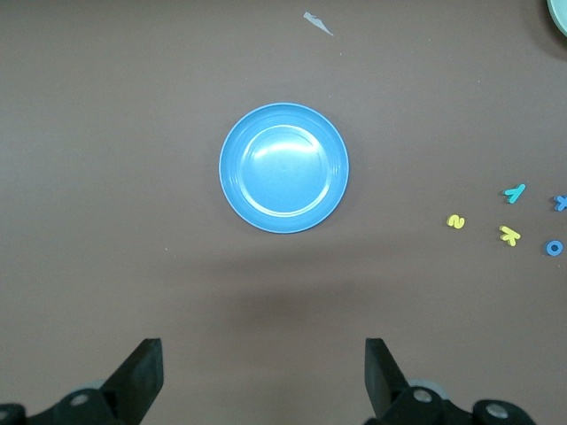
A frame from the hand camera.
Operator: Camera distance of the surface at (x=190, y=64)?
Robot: 20.9 inches
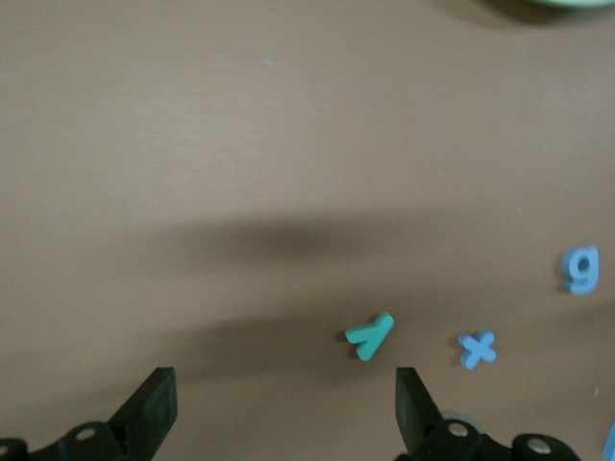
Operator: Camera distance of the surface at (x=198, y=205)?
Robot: 8.9 inches
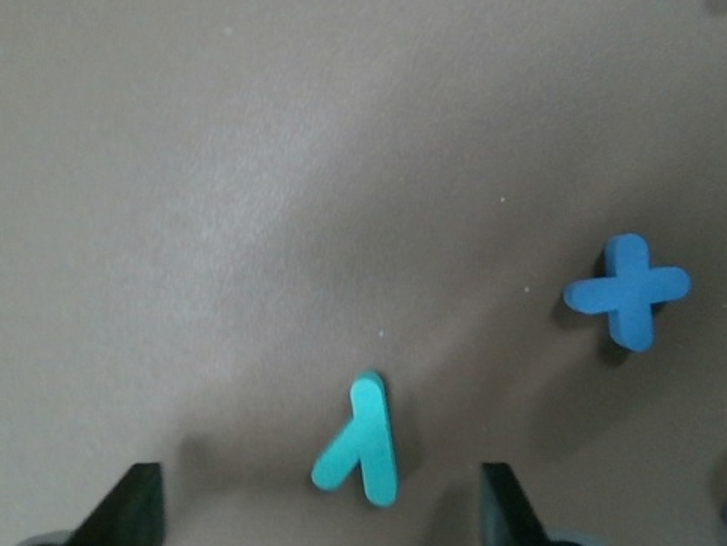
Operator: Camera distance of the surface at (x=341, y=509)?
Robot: 6.5 inches
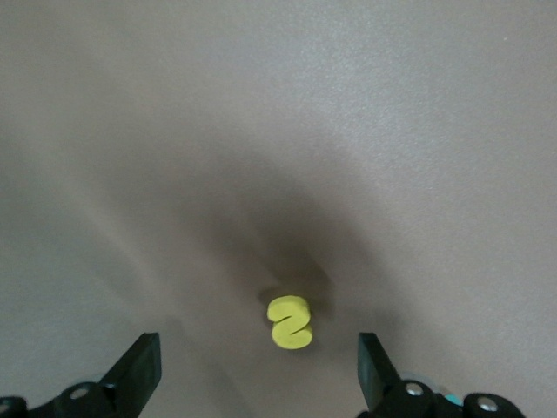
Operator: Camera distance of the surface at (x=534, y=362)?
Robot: 6.3 inches
